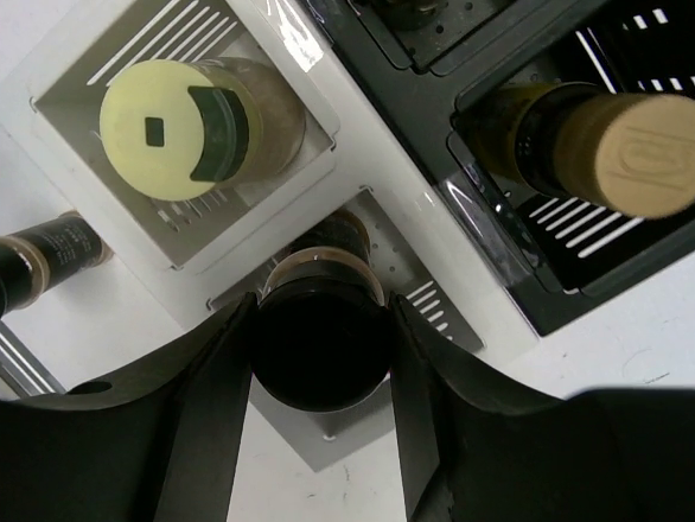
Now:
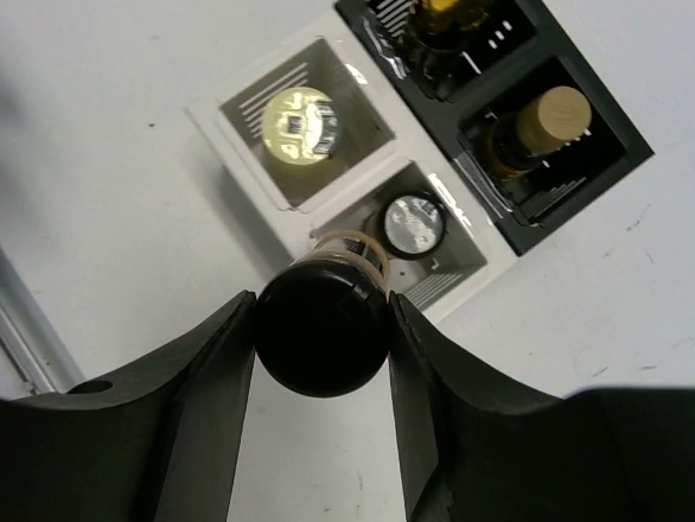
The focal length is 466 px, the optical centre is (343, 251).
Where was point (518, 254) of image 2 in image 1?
[540, 334]
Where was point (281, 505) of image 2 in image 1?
[263, 489]
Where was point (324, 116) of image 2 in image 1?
[205, 115]
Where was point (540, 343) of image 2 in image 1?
[579, 344]
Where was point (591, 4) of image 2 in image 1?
out of view
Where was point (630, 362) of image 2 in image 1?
out of view
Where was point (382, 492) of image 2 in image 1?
[371, 485]
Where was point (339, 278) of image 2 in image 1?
moved
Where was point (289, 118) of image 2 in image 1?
[147, 119]
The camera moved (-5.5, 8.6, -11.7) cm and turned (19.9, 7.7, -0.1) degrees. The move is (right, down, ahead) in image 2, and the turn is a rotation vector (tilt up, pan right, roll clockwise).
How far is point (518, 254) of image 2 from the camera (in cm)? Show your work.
Match in image 1: (540, 334)
Lens distortion: small
Corrected for the turn = (540, 334) rotated by (-19.9, -7.7, 0.1) degrees = (489, 511)
Parallax in y = 511 − 254 = 257 px
Pixels from centre = 511 − 251 = 260 px
Depth = (focal length × move down − pixels from centre × move ahead) / parallax = (466 × 8.6 − 260 × (-11.7)) / 257 = (4007.6 − (-3042)) / 257 = 7049.6 / 257 = 27.4 cm
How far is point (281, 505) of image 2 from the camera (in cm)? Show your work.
Match in image 1: (263, 489)
Lens distortion: small
Corrected for the turn = (263, 489) rotated by (-19.9, -7.7, 0.1) degrees = (159, 767)
Parallax in y = 767 − 505 = 262 px
Pixels from centre = 767 − 251 = 516 px
Depth = (focal length × move down − pixels from centre × move ahead) / parallax = (466 × 8.6 − 516 × (-11.7)) / 262 = (4007.6 − (-6037.2)) / 262 = 10044.8 / 262 = 38.3 cm
